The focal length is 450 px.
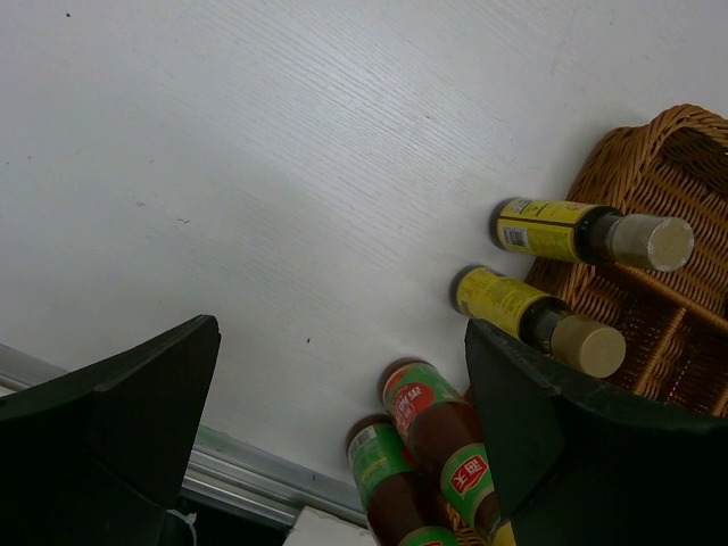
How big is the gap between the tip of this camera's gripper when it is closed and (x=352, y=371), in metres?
0.22

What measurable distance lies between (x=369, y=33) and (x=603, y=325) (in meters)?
0.25

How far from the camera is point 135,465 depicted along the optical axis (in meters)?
0.10

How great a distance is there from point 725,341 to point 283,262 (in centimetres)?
38.6

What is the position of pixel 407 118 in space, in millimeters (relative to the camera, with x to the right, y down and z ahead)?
(39, -119, 334)

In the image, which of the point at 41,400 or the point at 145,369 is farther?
the point at 145,369

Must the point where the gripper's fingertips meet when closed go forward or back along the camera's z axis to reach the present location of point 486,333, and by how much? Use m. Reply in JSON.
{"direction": "back", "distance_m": 0.023}

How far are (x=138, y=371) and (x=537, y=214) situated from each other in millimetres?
276

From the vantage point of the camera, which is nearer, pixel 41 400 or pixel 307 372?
pixel 41 400

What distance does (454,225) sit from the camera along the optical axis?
0.36 meters

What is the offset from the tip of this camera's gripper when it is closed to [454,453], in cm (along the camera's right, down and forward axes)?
(6.1, 8.2, 10.0)

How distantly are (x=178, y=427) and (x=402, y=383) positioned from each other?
0.23 metres

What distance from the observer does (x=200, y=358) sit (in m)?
0.14

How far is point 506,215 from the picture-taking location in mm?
338

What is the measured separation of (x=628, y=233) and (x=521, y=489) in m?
0.18

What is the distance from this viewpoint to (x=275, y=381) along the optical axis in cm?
35.3

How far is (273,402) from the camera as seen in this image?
35.6 centimetres

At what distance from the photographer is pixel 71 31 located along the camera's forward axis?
0.933 ft

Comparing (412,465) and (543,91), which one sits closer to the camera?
(412,465)

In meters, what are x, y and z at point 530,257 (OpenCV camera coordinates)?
(0.148, -0.016, 0.376)

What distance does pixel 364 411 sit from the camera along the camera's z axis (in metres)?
0.37

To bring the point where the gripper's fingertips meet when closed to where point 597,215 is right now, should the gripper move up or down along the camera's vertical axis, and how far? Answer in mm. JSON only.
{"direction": "up", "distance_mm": 53}

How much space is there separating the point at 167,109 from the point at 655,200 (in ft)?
1.31

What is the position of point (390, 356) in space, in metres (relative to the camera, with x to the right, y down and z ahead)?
(0.029, 0.065, 0.367)

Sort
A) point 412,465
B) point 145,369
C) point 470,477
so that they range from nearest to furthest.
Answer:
1. point 145,369
2. point 470,477
3. point 412,465

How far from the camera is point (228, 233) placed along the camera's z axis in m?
0.33

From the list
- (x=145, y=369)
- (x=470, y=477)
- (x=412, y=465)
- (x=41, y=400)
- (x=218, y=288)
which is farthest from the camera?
(x=218, y=288)
